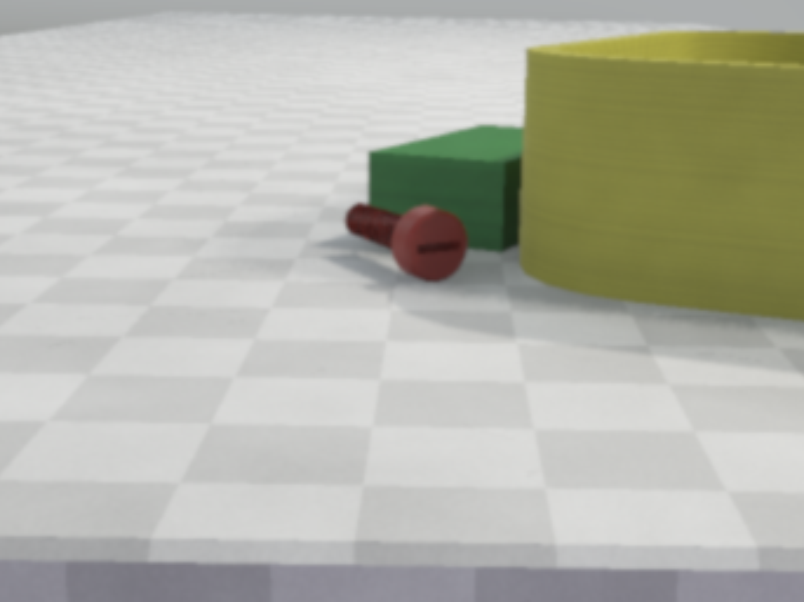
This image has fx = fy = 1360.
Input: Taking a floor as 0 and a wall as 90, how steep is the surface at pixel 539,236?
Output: ~90 deg
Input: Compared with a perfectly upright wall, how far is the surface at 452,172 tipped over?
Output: ~0 deg
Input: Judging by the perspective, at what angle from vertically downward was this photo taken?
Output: ~76 deg
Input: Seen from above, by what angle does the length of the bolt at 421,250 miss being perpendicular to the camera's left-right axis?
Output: ~29 deg
